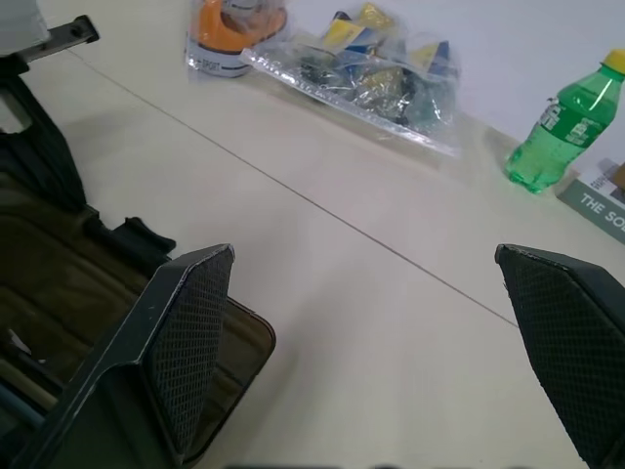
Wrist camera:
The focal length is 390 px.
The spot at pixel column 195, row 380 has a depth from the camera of 2.9 inches.
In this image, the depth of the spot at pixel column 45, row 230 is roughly 8.6 inches.
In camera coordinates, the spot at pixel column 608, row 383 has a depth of 2.5 inches.
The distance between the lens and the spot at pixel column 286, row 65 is 16.0 inches.
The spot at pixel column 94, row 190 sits 9.8 inches from the camera.
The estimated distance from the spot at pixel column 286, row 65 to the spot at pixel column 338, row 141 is 3.8 inches.
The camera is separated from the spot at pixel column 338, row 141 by 16.7 inches.
